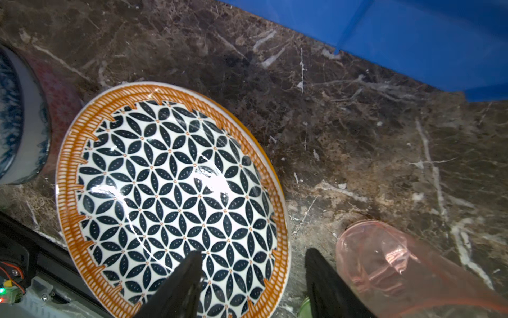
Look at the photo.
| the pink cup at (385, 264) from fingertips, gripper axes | 12.4 centimeters right, then 7.0 centimeters down, then 4.3 centimeters forward. |
